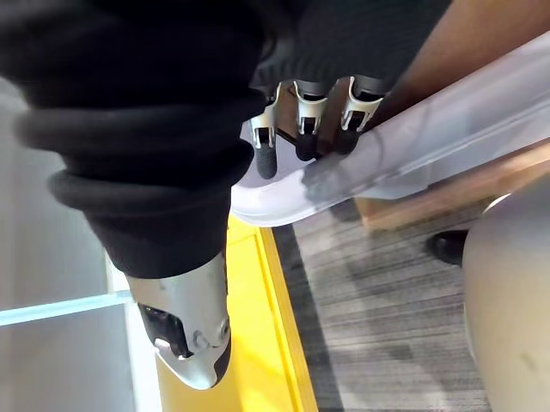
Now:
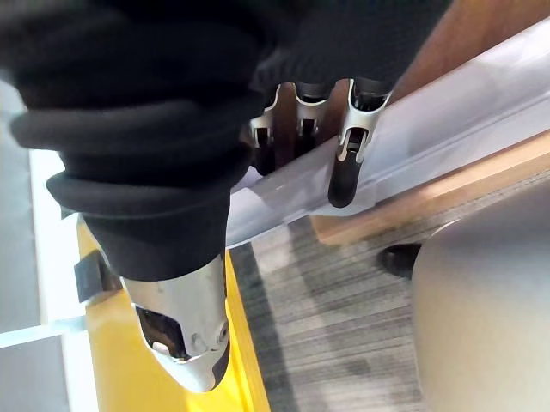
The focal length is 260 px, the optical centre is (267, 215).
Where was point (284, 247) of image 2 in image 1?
[326, 231]
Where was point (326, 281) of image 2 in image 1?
[370, 266]
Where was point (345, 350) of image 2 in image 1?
[387, 335]
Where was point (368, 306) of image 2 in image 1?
[413, 293]
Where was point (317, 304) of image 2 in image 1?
[359, 288]
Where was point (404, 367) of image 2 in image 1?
[450, 356]
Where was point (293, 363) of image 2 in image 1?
[333, 343]
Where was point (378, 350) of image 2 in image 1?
[423, 337]
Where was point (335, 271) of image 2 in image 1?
[379, 256]
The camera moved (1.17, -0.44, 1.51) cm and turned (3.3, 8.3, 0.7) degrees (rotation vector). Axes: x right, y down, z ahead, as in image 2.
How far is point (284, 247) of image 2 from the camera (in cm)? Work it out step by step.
Same point in image 1: (326, 231)
Lens distortion: small
With the camera's turn undone = (326, 231) rotated by (-3.3, -8.3, -0.7) degrees = (288, 245)
Parallax in x = 288 - 284 = 4 px, too small to triangulate
Depth ~ 68.1 cm
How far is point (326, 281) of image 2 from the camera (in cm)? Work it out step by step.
Same point in image 1: (370, 266)
Lens distortion: small
With the camera's turn undone = (370, 266) rotated by (-3.3, -8.3, -0.7) degrees = (330, 278)
Parallax in x = 330 - 326 = 4 px, too small to triangulate
Depth ~ 61.8 cm
